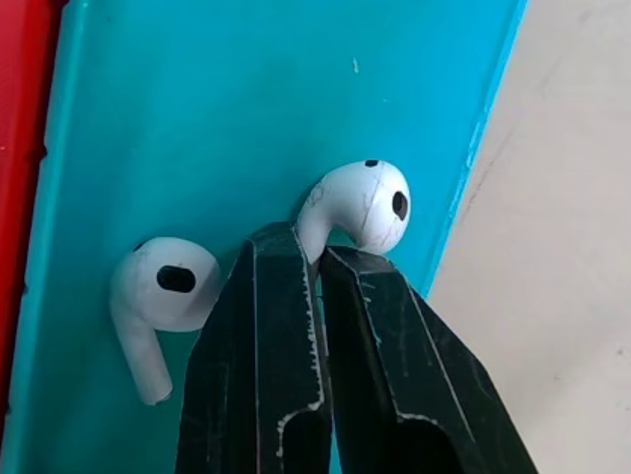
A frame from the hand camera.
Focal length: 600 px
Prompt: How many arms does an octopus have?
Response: An octopus has eight arms.

Prompt: distance camera the spot at (116, 74)
Measure in m. A rough figure will do.
Response: I'd say 0.09 metres.

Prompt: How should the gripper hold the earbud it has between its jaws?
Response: Gently, by the stem, without squeezing hard

Prompt: Looking at this photo, is the spot at (215, 308) or the spot at (277, 204) farther from where the picture was taken?
Response: The spot at (277, 204) sits farther back.

Prompt: distance from camera to the spot at (261, 281)? Measure in m. A rough figure will do.
Response: It's about 0.08 metres away.

Prompt: Estimate depth: the teal tray seen at (246, 38). Measure in m. A rough figure will do.
Response: It's about 0.10 metres away.

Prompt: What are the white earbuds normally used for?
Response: Listening to audio

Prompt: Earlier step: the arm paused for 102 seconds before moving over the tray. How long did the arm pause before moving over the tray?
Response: 102 seconds

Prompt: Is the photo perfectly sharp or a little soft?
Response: A little soft

